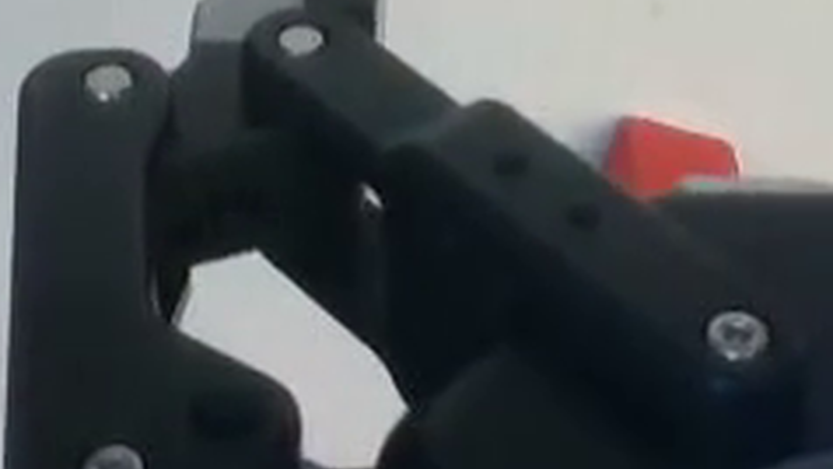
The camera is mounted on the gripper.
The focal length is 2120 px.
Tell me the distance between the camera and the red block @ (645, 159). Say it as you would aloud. Fifty centimetres
